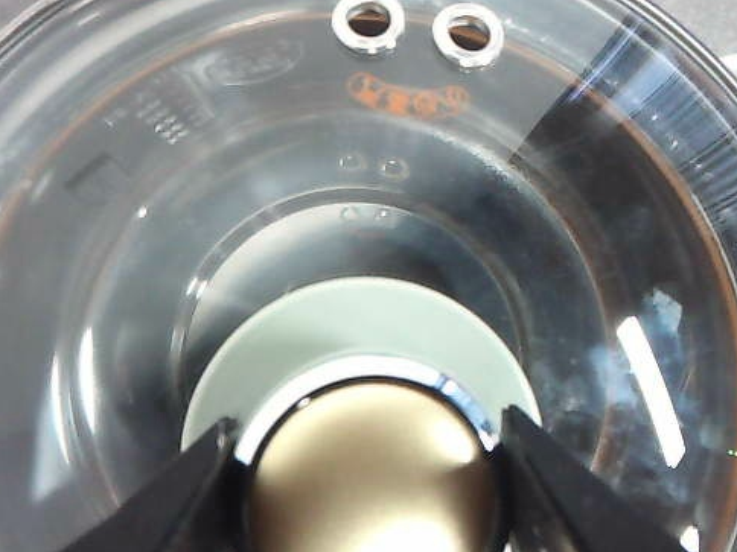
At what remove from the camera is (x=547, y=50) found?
0.174m

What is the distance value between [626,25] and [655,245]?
6.9 cm

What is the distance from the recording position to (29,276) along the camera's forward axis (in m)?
0.197

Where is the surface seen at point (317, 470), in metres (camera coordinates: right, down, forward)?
(-0.008, 0.030, 0.109)

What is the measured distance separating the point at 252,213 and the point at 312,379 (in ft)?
0.517

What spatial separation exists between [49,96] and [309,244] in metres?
0.119

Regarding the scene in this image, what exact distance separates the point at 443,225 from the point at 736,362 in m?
0.118

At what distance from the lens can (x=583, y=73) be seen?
0.584 ft

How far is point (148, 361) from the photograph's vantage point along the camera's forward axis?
253mm

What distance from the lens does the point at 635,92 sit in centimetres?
17.8

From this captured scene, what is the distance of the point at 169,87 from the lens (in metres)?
0.184

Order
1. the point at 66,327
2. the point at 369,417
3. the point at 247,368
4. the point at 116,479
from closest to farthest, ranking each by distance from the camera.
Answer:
1. the point at 369,417
2. the point at 247,368
3. the point at 66,327
4. the point at 116,479

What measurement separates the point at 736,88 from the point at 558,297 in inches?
4.63

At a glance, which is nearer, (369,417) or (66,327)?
(369,417)

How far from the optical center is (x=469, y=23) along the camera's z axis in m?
0.166

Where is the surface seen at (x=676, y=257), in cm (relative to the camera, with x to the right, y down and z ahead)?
(9.0, -0.5, 20.2)

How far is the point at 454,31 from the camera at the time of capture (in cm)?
16.7

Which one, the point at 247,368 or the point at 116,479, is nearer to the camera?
the point at 247,368

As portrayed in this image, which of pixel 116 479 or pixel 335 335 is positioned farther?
pixel 116 479

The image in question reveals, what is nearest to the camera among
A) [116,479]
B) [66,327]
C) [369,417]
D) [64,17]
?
[369,417]

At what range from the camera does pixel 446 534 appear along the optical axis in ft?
0.359

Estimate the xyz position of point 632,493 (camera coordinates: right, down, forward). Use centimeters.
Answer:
(8.6, 7.1, 22.5)

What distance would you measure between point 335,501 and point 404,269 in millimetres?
170
